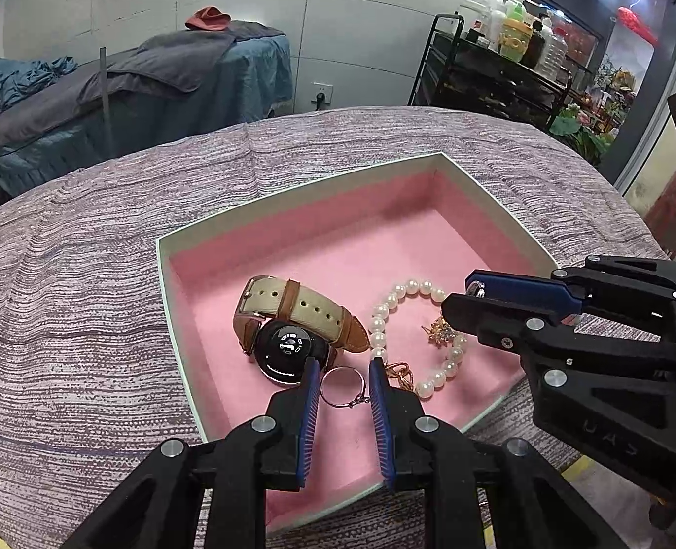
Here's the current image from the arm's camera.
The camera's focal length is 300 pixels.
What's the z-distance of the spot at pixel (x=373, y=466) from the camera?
12.4 centimeters
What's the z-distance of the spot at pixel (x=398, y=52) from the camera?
94.3 centimeters
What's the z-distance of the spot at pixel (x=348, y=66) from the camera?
102.1 centimeters
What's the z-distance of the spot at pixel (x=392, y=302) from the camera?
17.3 centimeters
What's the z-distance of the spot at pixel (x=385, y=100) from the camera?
112.0 centimeters
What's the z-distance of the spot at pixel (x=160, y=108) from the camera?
52.9 centimeters
